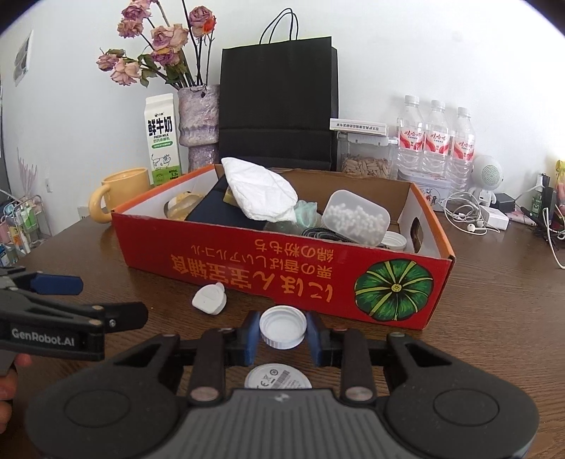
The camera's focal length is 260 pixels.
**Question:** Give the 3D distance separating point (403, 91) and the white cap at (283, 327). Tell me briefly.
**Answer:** Roughly 59 centimeters in a straight line.

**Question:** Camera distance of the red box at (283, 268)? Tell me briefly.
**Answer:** I'd estimate 20 centimeters.

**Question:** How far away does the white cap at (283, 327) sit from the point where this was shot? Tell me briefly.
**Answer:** 13 centimeters.

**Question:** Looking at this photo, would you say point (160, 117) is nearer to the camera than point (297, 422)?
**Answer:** no

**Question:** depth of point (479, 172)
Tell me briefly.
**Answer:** I'd estimate 44 centimeters.

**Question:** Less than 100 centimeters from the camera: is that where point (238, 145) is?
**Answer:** yes

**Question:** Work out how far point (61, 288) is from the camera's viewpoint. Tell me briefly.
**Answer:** 18 centimeters, roughly.

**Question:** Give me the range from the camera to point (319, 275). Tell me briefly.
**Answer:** Somewhere near 20 centimeters.

